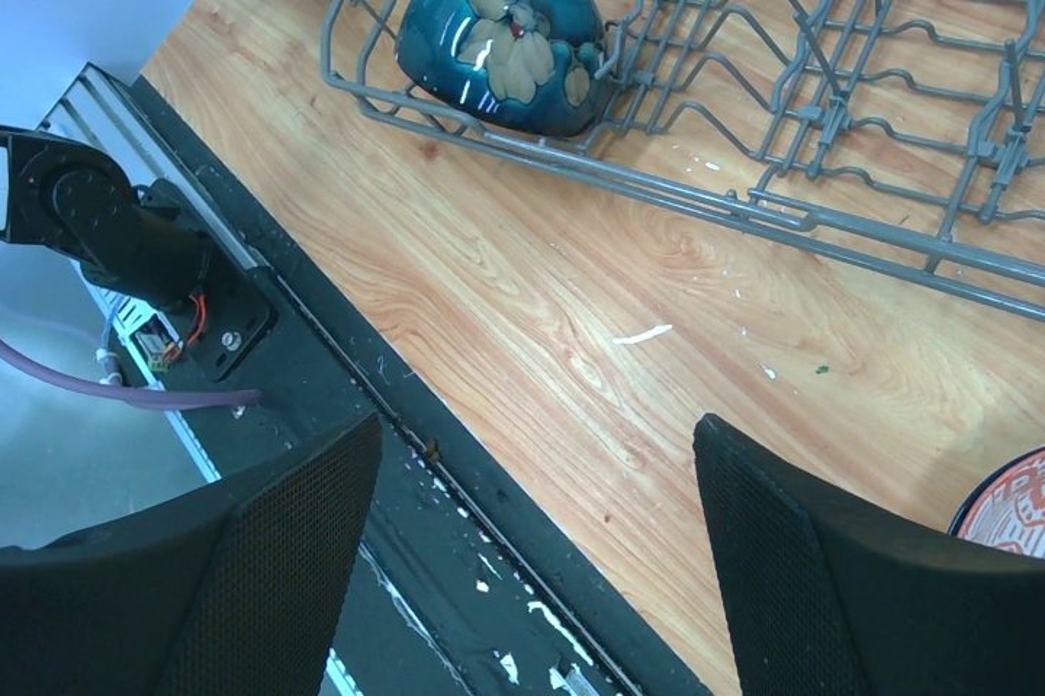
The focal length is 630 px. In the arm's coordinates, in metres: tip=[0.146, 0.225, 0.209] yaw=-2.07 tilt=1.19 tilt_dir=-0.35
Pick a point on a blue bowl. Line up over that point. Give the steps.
Blue bowl: at (504, 57)
Where the gripper would land: (680, 483)
Error right in the image ≈ -0.056 m
Error up in the image ≈ 0.197 m
Image right, in the arm's axes = (cos(yaw), sin(yaw)) = (cos(-2.07), sin(-2.07)) = (-0.479, -0.878)
Image up, in the arm's axes = (-sin(yaw), cos(yaw)) = (0.878, -0.479)
Move = error right × image right + error up × image up = -0.056 × (-0.479, -0.878) + 0.197 × (0.878, -0.479) = (0.200, -0.045) m
Target = tip + move = (0.146, 0.225) + (0.200, -0.045) = (0.346, 0.180) m
Distance to move = √(0.200² + (-0.045)²) = 0.205 m
Lined up to begin with (within 0.02 m)? 0.205 ≥ 0.02, so no
